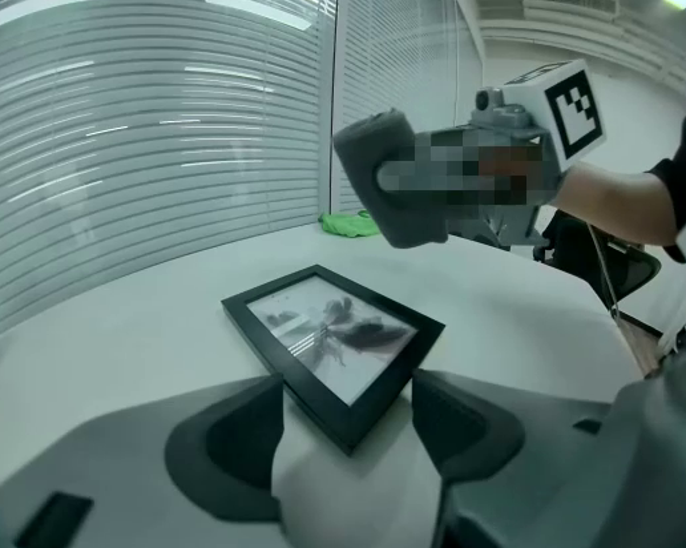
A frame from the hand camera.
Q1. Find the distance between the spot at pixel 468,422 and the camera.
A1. Estimated at 48 mm.

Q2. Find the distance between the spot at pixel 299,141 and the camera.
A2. Estimated at 401 mm.

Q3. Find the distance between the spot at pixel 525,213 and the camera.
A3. Estimated at 118 mm.

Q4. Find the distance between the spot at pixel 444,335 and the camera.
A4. Estimated at 159 mm.

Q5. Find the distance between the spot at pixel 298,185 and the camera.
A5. Estimated at 448 mm.

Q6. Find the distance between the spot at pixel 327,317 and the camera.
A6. Estimated at 159 mm.

